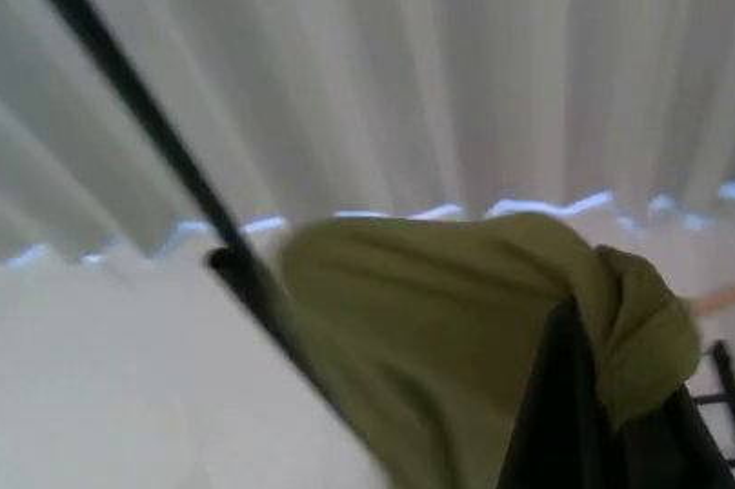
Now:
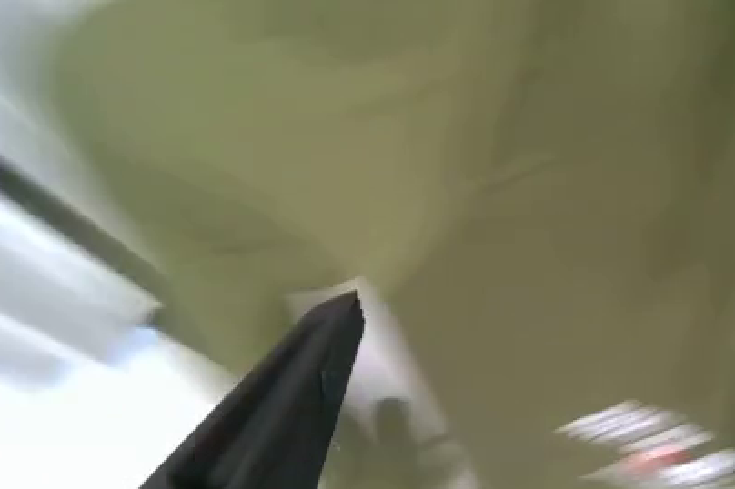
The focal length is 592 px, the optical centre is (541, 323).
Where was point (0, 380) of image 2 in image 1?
[32, 224]
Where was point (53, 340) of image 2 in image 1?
[96, 205]
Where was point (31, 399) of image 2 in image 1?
[53, 250]
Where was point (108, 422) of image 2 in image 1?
[115, 300]
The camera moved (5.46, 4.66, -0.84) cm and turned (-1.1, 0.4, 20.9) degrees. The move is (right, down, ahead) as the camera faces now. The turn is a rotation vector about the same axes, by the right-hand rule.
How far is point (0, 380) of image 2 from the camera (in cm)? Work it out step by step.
In image 1: (32, 224)
Lens distortion: too large to triangulate
Estimated depth ≈ 129.7 cm
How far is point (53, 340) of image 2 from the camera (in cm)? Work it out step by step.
In image 1: (96, 205)
Lens distortion: too large to triangulate
Estimated depth ≈ 127.7 cm
